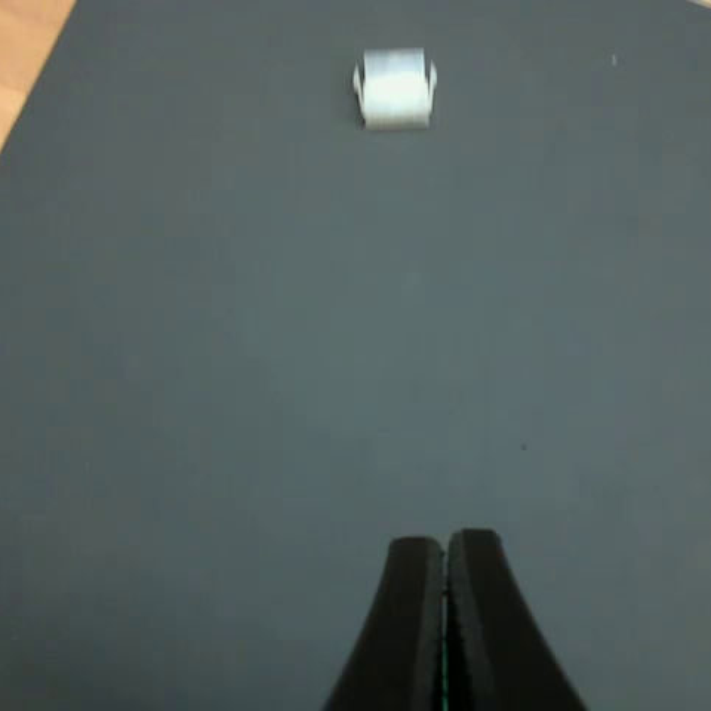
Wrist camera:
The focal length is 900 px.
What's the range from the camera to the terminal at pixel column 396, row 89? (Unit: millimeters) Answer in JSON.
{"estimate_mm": 334}
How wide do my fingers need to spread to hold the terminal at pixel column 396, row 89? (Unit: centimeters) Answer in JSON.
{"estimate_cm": 3.0}
